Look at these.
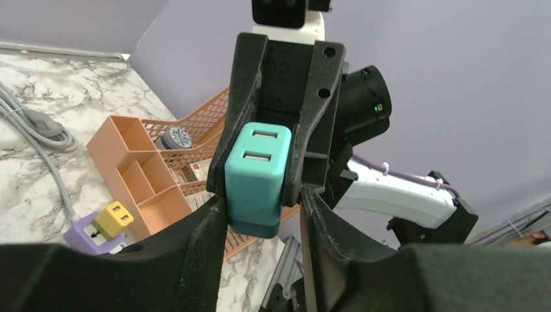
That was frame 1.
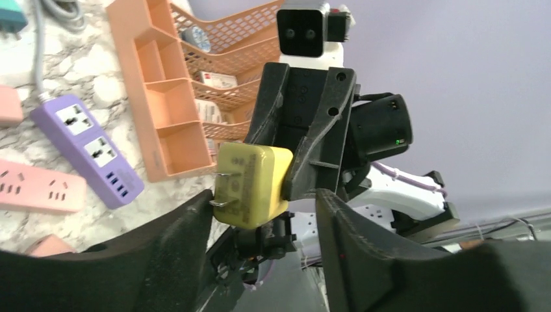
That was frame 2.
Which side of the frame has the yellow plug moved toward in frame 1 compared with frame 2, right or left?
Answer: left
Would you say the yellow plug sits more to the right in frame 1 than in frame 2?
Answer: no
